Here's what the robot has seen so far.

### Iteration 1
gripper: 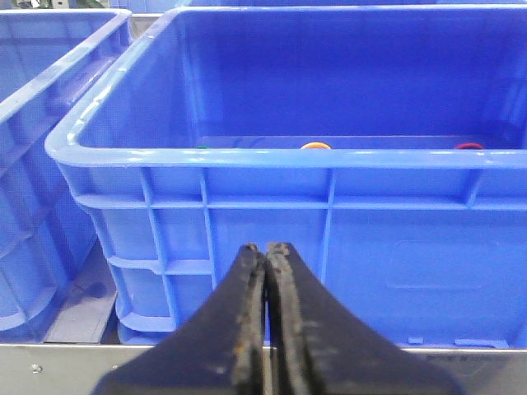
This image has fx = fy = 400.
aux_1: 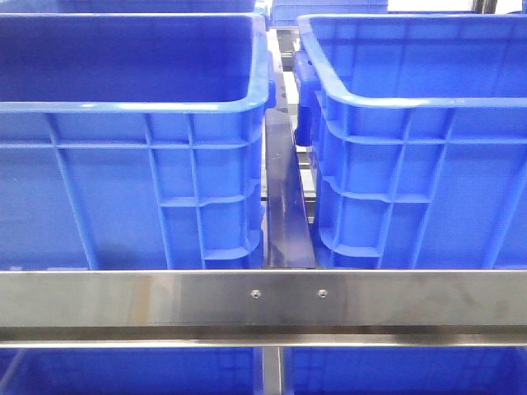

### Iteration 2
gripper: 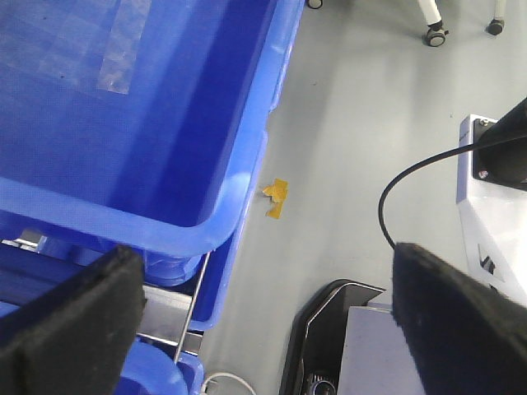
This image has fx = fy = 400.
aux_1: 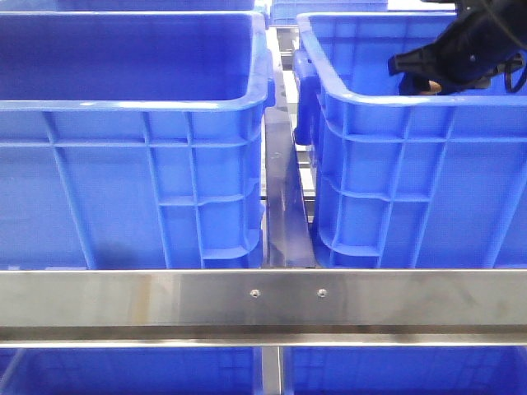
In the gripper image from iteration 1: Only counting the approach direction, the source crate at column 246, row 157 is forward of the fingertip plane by 8.7 centimeters.
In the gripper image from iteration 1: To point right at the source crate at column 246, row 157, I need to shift 0.7 centimeters to the left and 1.5 centimeters up.
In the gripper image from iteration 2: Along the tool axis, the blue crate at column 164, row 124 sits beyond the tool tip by 30.2 centimeters.
